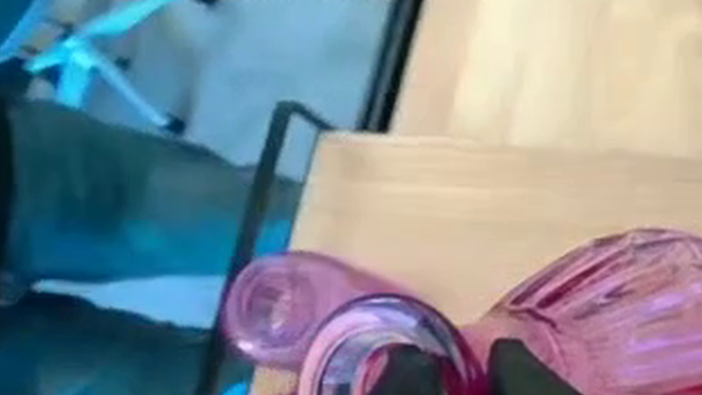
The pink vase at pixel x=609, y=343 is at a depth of 138mm.
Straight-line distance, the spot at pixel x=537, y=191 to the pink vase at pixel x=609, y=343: 189mm.
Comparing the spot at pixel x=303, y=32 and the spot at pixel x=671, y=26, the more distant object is the spot at pixel x=303, y=32.
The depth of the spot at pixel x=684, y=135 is 442mm.
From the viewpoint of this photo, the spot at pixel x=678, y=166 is 291mm away.
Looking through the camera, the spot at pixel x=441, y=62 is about 565mm away.
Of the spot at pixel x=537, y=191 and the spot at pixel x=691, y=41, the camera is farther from the spot at pixel x=691, y=41.
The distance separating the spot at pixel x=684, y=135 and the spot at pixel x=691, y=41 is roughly 62mm.
